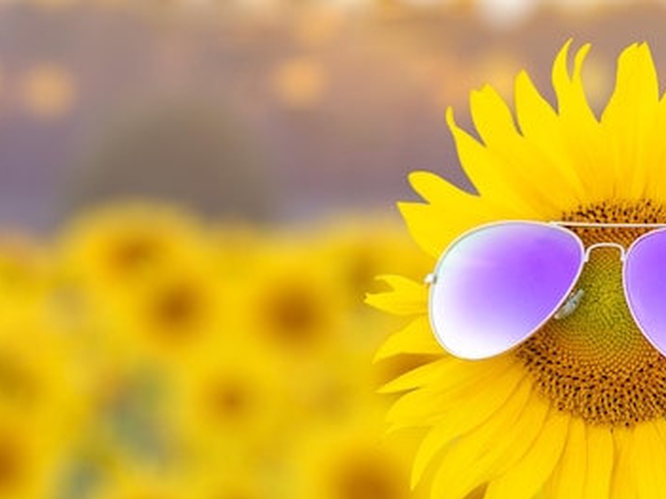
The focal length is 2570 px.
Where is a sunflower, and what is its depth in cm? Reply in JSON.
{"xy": [598, 363], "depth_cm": 97.8}
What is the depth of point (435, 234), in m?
0.981
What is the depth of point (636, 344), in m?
0.982
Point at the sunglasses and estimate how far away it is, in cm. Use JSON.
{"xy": [661, 289], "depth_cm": 95.6}
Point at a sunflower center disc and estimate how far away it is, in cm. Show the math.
Position in the image: (606, 334)
Endpoints: (606, 424), (608, 203)
Size in the image = sqrt((608 - 606)^2 + (424 - 203)^2) = 221 px
Real size: about 8.4 cm
Depth = focal length * real size / size in the image = 2570 * 8.4 / 221 = 97.7 cm
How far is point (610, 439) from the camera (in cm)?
95.4
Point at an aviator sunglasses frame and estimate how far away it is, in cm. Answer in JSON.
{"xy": [630, 289], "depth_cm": 96.1}
